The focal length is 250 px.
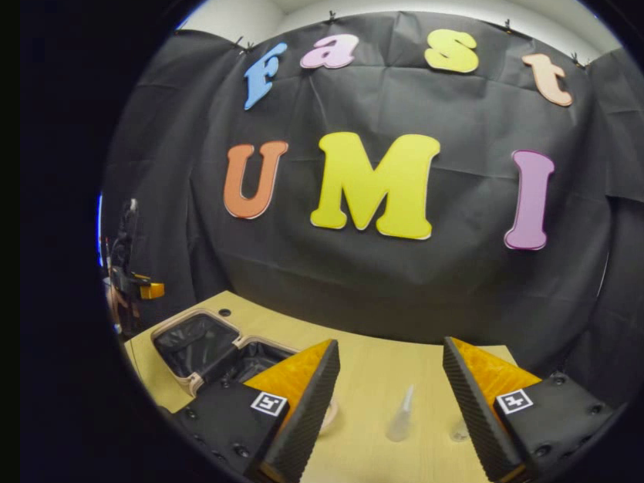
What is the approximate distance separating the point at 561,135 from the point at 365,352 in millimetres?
955

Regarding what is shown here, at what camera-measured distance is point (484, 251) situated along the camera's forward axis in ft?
1.875

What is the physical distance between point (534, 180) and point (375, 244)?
1.645ft

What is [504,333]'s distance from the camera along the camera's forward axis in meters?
0.574

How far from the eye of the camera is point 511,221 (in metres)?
0.531

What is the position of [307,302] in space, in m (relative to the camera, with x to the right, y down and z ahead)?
(-0.056, 0.229, 0.842)

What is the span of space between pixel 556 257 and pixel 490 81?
647 mm

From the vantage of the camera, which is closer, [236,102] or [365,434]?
[365,434]

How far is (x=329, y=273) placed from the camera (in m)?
0.786

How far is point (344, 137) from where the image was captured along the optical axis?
2.325 ft

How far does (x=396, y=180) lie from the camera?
65.4cm

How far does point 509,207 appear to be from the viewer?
52.8cm

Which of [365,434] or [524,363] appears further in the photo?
[524,363]

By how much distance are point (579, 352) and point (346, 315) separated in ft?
2.972

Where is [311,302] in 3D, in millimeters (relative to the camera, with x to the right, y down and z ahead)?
(-42, 231, 836)

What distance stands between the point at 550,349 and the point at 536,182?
0.636m

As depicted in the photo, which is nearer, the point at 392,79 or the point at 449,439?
the point at 449,439

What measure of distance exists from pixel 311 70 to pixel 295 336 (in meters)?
1.032

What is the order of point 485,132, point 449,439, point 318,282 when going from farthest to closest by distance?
point 318,282, point 485,132, point 449,439

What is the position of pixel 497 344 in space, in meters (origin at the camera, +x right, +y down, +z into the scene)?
(0.526, 0.371, 0.588)

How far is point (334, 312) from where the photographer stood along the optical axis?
2.639 feet

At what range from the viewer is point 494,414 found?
52 mm

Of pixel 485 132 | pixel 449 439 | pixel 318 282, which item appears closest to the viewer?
pixel 449 439
